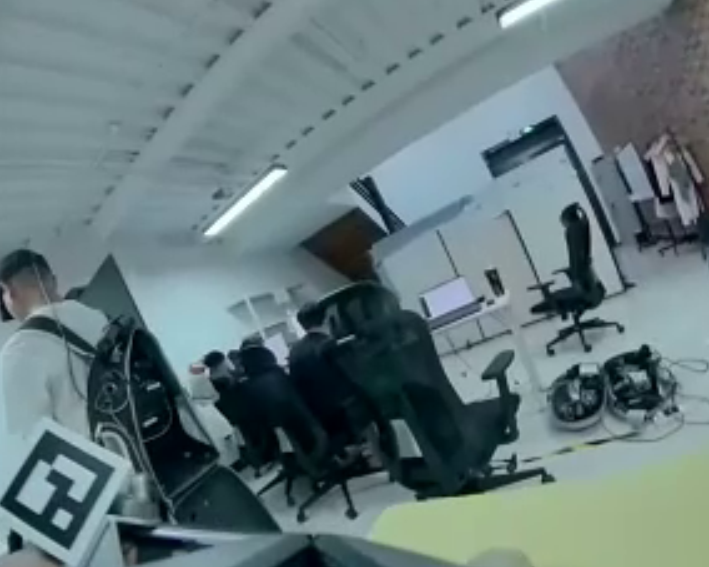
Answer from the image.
Q: I need to know which of the surface at x=233, y=295 and the surface at x=233, y=73 is farther from the camera.
A. the surface at x=233, y=73
B. the surface at x=233, y=295
A: B. the surface at x=233, y=295
Q: Please give distance of the surface at x=233, y=73 from the surface at x=255, y=141.
A. 2 feet
B. 4 feet
A: B. 4 feet
Q: Is the surface at x=113, y=211 more in the foreground than the surface at x=515, y=213?
A. Yes
B. No
A: A. Yes
Q: How far away does the surface at x=348, y=438 sit from the point where this was shot?
A. 12 feet
B. 7 feet
C. 21 feet
D. 4 feet
A: B. 7 feet
Q: Tell me how far it is between the surface at x=515, y=213 and the surface at x=233, y=295.
A. 8 feet
B. 16 feet
C. 11 feet
D. 5 feet
A: C. 11 feet
